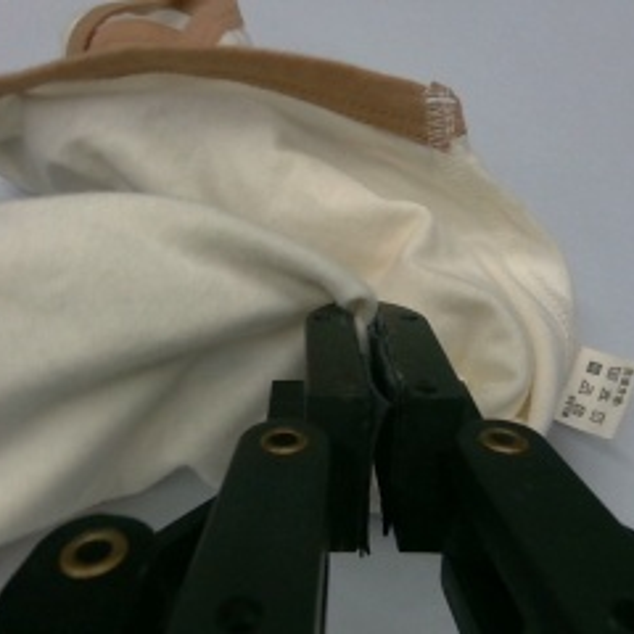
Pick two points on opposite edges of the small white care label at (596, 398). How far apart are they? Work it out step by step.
Physical span: about 1.8 cm
Edges: (584, 432), (612, 358)
Span in pixels = sqrt((612 - 584)^2 + (432 - 358)^2) = 79 px
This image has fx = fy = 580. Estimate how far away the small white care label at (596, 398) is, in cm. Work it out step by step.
Distance = focal length * physical span / span in pixels = 580 * 1.8 / 79 = 13.2 cm
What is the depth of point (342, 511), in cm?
7.9
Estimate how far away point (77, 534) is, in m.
0.060
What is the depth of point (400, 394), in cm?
7.8
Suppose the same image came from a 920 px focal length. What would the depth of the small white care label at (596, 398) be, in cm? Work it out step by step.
Distance = focal length * physical span / span in pixels = 920 * 1.8 / 79 = 21.0 cm
